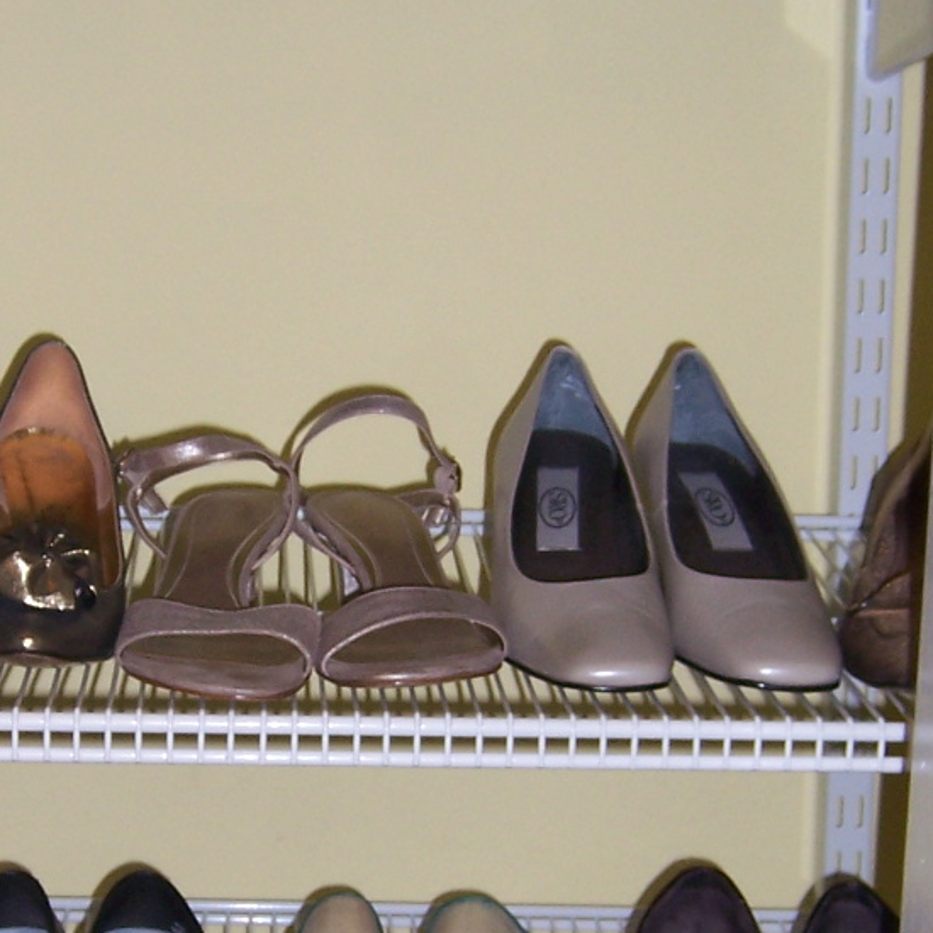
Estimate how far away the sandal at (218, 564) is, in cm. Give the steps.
Opposite edges: (220, 429), (222, 699)
Real span parallel to the image plane ≈ 12.3 cm
Span in pixels = √((222 − 220)² + (699 − 429)²) = 270 px
Focal length ≈ 3040 px
Distance from the camera = focal length × real span / span in pixels = 3040 × 12.3 / 270 = 138.5 cm
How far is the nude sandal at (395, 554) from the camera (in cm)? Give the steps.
Opposite edges: (371, 387), (415, 685)
Real span parallel to the image plane ≈ 13.8 cm
Span in pixels = √((415 − 371)² + (685 − 387)²) = 301 px
Distance from the camera = focal length × real span / span in pixels = 3040 × 13.8 / 301 = 139.4 cm
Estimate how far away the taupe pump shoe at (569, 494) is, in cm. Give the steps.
Opposite edges: (549, 343), (637, 689)
Real span parallel to the image plane ≈ 16.4 cm
Span in pixels = √((637 − 549)² + (689 − 343)²) = 357 px
Distance from the camera = focal length × real span / span in pixels = 3040 × 16.4 / 357 = 139.7 cm
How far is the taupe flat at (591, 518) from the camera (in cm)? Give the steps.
Opposite edges: (548, 343), (637, 689)
Real span parallel to the image plane ≈ 16.4 cm
Span in pixels = √((637 − 548)² + (689 − 343)²) = 357 px
Distance from the camera = focal length × real span / span in pixels = 3040 × 16.4 / 357 = 139.7 cm
